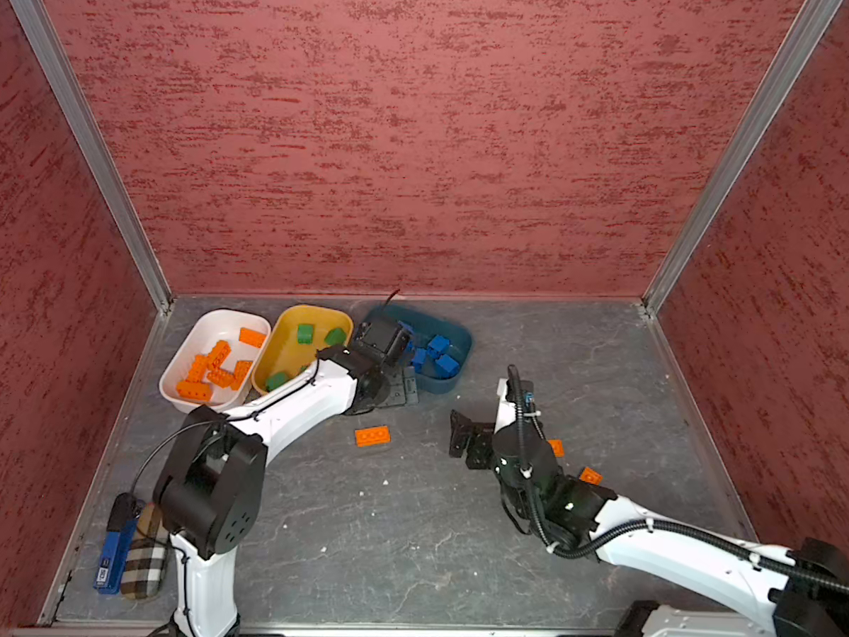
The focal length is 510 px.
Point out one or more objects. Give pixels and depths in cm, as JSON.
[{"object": "plaid pouch", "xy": [145, 572], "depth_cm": 80.3}, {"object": "blue stapler", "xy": [115, 548], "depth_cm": 82.7}, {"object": "yellow plastic bin", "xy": [294, 336], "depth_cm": 116.2}]
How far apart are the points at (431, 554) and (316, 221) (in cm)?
69.5
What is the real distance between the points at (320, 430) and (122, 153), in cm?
65.9
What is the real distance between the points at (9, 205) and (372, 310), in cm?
66.4
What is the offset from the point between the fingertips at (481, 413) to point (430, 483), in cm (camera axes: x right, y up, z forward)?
-7.4, -14.3, 10.6
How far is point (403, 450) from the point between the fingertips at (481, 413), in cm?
21.3
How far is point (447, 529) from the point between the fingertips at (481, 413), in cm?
22.0
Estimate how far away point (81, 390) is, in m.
0.95
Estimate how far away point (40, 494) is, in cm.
84.3
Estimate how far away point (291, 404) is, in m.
0.58
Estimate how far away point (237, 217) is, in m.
1.09
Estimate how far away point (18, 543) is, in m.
0.80
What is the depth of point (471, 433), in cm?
75.0
